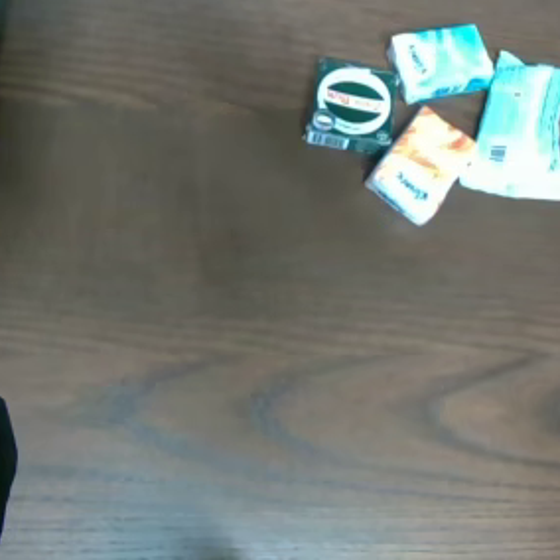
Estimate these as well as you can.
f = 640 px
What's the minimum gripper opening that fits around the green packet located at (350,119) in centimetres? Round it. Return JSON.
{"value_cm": 6}
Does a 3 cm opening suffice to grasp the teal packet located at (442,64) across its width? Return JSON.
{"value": false}
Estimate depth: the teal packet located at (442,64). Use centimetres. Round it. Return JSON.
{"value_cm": 49}
